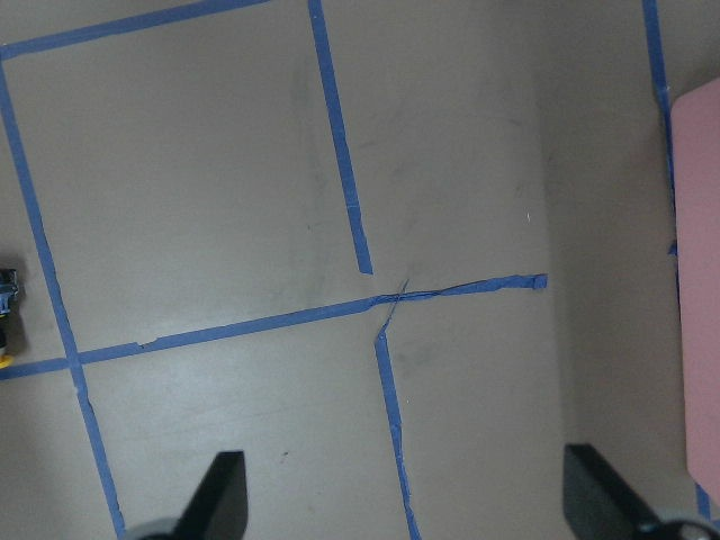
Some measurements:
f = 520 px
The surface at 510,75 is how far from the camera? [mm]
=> about 378 mm
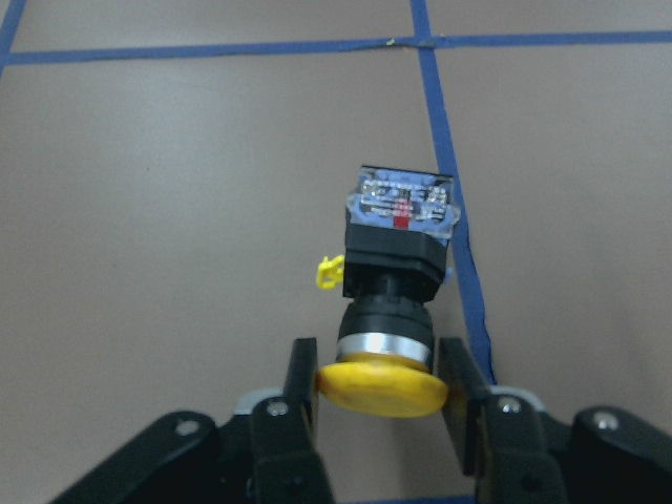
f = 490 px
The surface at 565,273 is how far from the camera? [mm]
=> about 214 mm
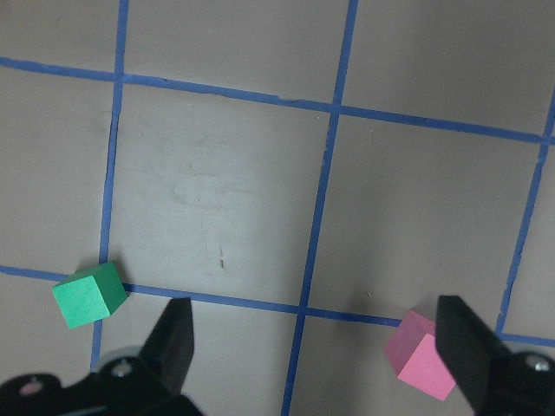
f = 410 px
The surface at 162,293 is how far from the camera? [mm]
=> about 478 mm
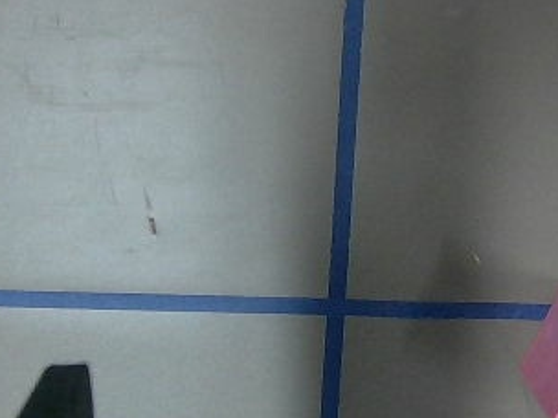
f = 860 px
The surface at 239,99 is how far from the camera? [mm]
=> about 445 mm
